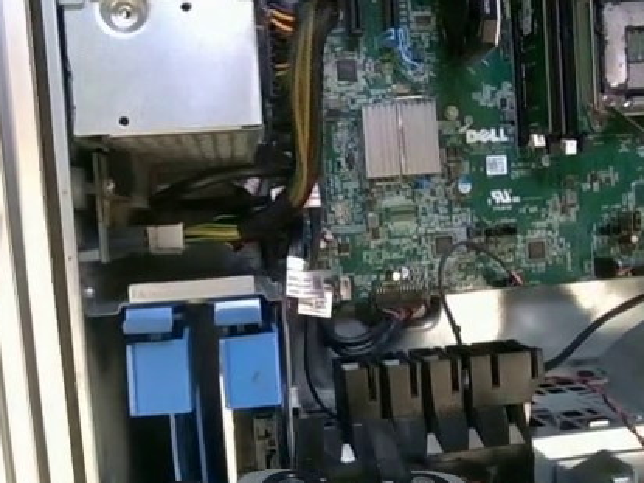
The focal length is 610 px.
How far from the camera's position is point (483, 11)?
0.978 feet

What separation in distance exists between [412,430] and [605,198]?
202 mm

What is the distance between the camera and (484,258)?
1.230 ft

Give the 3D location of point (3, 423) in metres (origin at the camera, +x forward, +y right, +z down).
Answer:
(0.359, -0.193, 0.110)

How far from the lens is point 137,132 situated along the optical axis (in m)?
0.202

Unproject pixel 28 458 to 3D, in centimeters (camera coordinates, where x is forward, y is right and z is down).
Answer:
(36.2, -17.9, 13.3)

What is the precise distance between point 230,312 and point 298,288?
0.087m

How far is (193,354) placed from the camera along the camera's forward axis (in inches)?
8.89

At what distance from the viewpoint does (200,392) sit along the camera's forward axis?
0.255 metres

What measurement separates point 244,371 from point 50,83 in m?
0.117

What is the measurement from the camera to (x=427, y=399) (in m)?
0.296

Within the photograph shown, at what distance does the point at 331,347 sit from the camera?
35.5 centimetres

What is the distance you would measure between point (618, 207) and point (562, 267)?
2.06 inches

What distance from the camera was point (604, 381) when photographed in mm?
364

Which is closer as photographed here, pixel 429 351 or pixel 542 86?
pixel 429 351

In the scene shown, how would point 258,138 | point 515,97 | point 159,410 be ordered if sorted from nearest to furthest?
point 159,410
point 258,138
point 515,97

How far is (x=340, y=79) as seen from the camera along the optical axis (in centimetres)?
36.0

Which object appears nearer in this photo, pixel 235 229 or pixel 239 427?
pixel 239 427

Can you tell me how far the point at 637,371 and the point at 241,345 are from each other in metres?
0.224

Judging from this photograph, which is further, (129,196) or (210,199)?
(210,199)

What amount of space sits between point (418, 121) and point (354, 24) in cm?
6.6

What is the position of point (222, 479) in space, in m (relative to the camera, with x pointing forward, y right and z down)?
(0.264, -0.044, 0.104)

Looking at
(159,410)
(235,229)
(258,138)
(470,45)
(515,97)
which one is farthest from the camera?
(515,97)
